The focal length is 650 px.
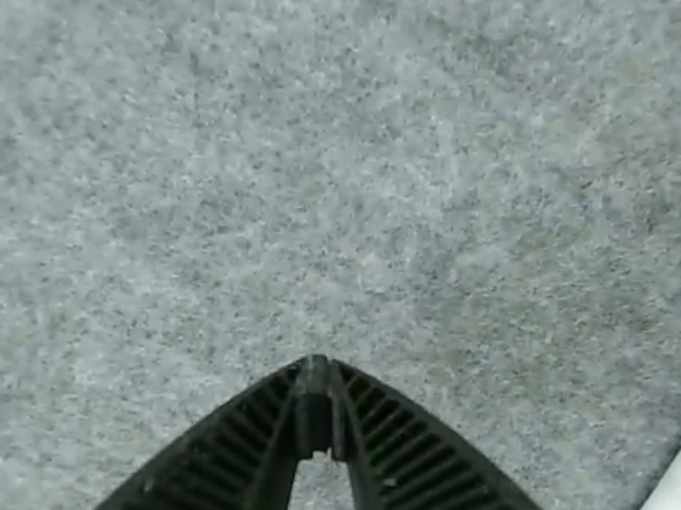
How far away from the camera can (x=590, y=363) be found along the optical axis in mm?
159

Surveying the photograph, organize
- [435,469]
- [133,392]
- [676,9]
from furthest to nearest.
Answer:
[133,392]
[676,9]
[435,469]

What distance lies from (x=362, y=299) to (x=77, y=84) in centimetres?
8.2

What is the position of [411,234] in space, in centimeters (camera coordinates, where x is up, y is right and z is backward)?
(0.5, 1.7, -15.3)

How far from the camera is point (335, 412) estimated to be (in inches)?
4.50

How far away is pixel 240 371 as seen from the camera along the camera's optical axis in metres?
0.16

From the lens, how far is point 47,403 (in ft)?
0.54

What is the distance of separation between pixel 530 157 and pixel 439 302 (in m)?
0.04

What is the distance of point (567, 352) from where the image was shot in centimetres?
15.9

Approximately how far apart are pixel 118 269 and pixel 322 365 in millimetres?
62

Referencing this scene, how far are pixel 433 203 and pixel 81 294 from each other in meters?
0.09

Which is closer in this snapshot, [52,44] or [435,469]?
[435,469]

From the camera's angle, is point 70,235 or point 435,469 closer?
point 435,469

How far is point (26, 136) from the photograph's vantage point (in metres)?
0.15

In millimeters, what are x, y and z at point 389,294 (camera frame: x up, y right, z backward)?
(-10, 12, -157)

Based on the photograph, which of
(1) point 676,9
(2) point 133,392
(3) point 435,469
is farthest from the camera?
(2) point 133,392

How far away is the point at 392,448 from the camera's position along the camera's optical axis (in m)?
0.10

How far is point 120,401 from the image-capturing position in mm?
164

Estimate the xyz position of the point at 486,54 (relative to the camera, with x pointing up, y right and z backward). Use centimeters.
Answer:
(4.4, 3.2, -14.4)

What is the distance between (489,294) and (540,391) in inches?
1.13

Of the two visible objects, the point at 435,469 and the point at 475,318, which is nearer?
the point at 435,469

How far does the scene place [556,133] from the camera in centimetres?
14.8
